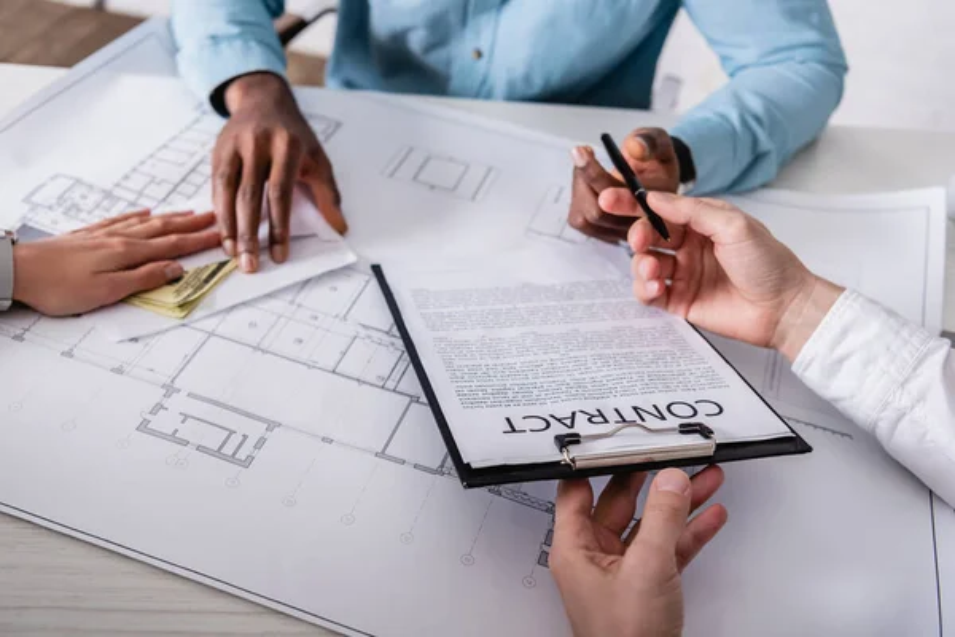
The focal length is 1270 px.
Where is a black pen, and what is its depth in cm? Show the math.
Location: (634, 185)
Endpoints: (604, 134), (667, 239)
Size in pixels = √((667 − 604)² + (239 − 134)²) = 122 px
Actual size ≈ 9.5 cm
Distance = focal length × actual size ÷ size in pixels = 1270 × 9.5 ÷ 122 = 98.9 cm
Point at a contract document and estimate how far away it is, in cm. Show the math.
Location: (567, 370)
Endpoints: (392, 309), (809, 449)
Size in pixels = √((809 − 392)² + (449 − 309)²) = 440 px
Actual size ≈ 29.7 cm
Distance = focal length × actual size ÷ size in pixels = 1270 × 29.7 ÷ 440 = 85.7 cm
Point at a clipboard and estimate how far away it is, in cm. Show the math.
Location: (578, 443)
Endpoints: (428, 405), (807, 453)
Size in pixels = √((807 − 428)² + (453 − 405)²) = 382 px
Actual size ≈ 23.6 cm
Distance = focal length × actual size ÷ size in pixels = 1270 × 23.6 ÷ 382 = 78.5 cm
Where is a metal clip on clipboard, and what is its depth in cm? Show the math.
Location: (637, 453)
Endpoints: (557, 449), (715, 441)
Size in pixels = √((715 − 557)² + (449 − 441)²) = 158 px
Actual size ≈ 9.8 cm
Distance = focal length × actual size ÷ size in pixels = 1270 × 9.8 ÷ 158 = 78.8 cm
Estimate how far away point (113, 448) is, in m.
0.81
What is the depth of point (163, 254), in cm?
93.8
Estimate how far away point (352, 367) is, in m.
0.88
